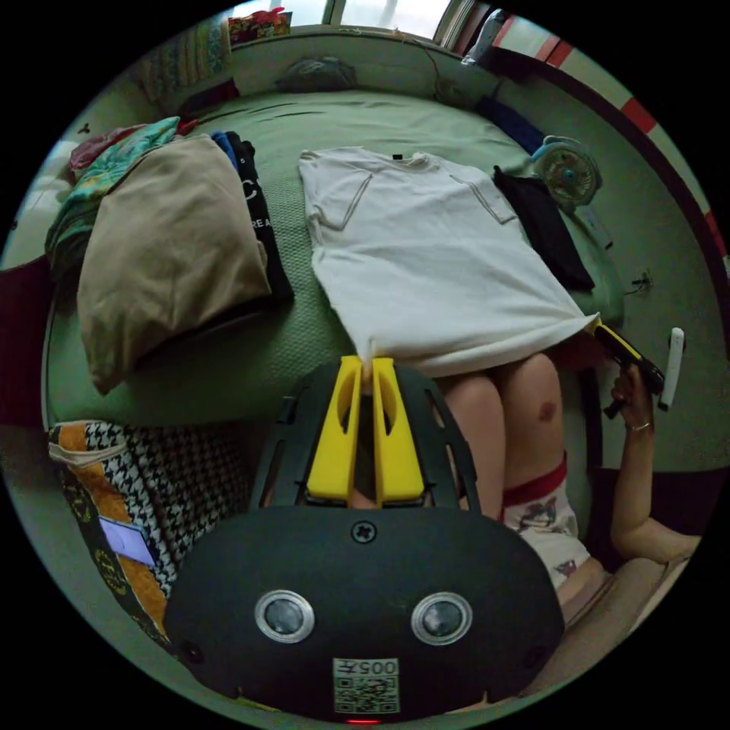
Question: Hey, which is nearer the camera, pixel (229, 212) or pixel (232, 337)? Reply in plain English.
Answer: That's pixel (229, 212).

Question: Quick one: depth of pixel (249, 242) in cm? Reply in plain English.
Answer: About 24.8cm from the camera.

Question: Estimate the true distance between pixel (414, 193) and pixel (249, 242). I need it in cm. Reply in plain English.
Answer: Around 40.6cm.

Question: closer to camera: pixel (274, 377) or pixel (503, 219)? Reply in plain English.
Answer: It's pixel (274, 377).

Question: How far is pixel (361, 183) from me, looking through this camera in cm? Reply in plain English.
Answer: Roughly 38.5cm.

